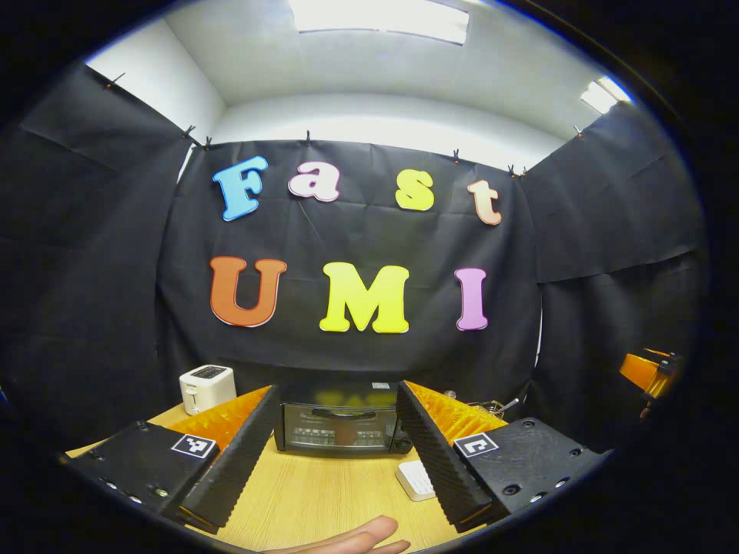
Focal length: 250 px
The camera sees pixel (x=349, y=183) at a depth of 999 millimetres.
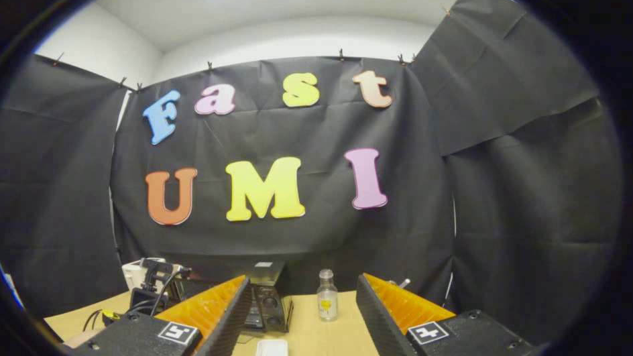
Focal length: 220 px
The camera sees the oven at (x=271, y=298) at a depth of 450 millimetres.
